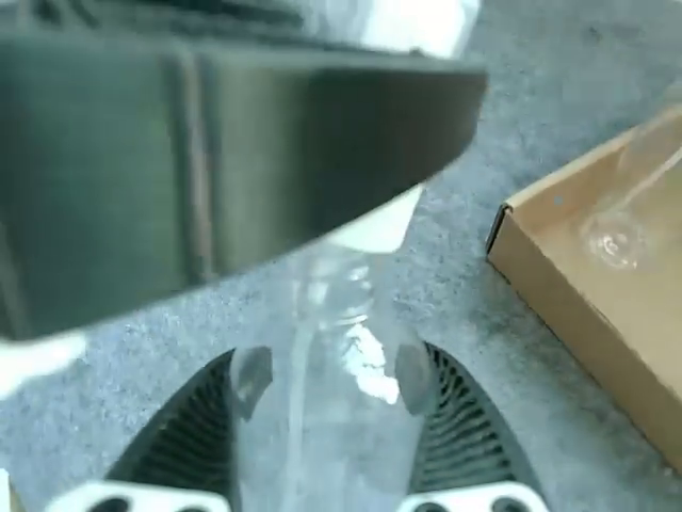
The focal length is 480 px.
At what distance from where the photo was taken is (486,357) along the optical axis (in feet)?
0.707

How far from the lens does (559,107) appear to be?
29.9 cm

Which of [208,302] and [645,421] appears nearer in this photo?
[645,421]

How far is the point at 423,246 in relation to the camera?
248 mm

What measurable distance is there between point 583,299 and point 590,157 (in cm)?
7.6

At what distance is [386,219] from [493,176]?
195 mm

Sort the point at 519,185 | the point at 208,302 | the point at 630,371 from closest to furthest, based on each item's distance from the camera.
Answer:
the point at 630,371
the point at 208,302
the point at 519,185

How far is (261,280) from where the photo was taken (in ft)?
0.790

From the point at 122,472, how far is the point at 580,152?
28.0 cm

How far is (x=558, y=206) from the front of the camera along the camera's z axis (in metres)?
0.238

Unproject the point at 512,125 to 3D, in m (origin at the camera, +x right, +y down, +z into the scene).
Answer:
(0.096, -0.080, 0.293)

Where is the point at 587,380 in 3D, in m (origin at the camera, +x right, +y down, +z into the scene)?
(0.101, 0.053, 0.208)

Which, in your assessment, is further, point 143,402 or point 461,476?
point 143,402

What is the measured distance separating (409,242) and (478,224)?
3.9 cm

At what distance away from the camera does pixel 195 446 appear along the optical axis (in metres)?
0.083

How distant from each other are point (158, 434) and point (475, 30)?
346mm

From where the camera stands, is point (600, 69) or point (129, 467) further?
point (600, 69)

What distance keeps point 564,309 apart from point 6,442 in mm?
241

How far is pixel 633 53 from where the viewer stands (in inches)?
12.75

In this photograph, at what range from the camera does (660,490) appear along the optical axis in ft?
0.605

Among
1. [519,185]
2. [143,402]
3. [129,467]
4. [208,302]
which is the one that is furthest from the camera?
[519,185]

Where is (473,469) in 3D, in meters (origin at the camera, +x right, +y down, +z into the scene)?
(0.020, 0.036, 0.081)

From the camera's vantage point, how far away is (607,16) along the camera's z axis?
346 millimetres
